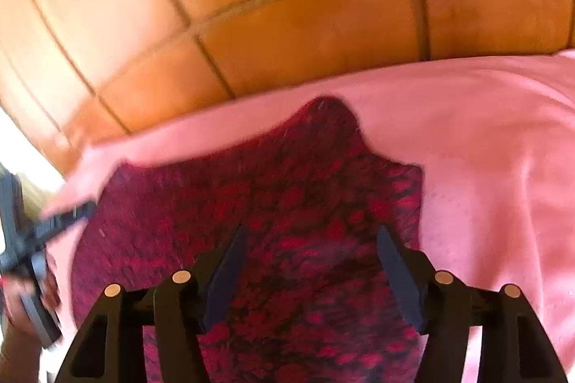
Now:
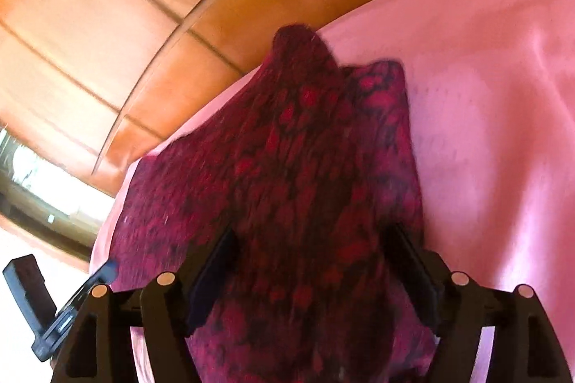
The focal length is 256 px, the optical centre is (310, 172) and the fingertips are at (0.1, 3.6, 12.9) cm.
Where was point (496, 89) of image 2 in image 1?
[487, 207]
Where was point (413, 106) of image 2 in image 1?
[423, 206]
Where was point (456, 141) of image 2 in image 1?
[450, 242]
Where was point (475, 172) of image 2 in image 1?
[460, 268]
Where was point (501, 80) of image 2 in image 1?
[492, 199]
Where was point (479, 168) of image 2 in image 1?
[464, 266]
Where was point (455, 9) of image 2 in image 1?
[466, 112]
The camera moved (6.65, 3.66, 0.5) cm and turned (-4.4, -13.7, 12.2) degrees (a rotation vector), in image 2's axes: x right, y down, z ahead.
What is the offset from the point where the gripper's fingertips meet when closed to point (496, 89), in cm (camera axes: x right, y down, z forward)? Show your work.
Same point in image 1: (487, 207)
Lens distortion: too large to triangulate
Depth: about 13.8 cm
Right of the camera: about 13.1 cm
Down from the camera: about -5.8 cm
From the fingertips = (right, down, depth) - fingertips = (13.1, -5.8, 13.8) - (0.1, 3.6, 12.9) = (13.0, -9.4, 0.9) cm
Would closing now pinch that exact spot? no
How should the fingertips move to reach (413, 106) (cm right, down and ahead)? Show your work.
Same point in image 1: (423, 206)
Lens distortion: small
Without the rotation = (423, 206) rotated by (4.4, 13.7, -12.2) degrees = (509, 154)
Shift in x = 509 - 413 = 96 px
Pixels from centre = 509 - 310 = 199 px
Depth = (focal length * move right - pixels from centre * move ahead) / shift = (256 * 6.65 - 199 * 0.5) / 96 = (1702.4 - 99.5) / 96 = 1602.9 / 96 = 16.7 cm
Right of the camera: about 7.3 cm
Down from the camera: about -4.7 cm
From the fingertips = (right, down, depth) - fingertips = (7.3, -4.7, 16.7) - (0.1, 3.6, 12.9) = (7.2, -8.3, 3.8) cm
Would closing now pinch that exact spot? no
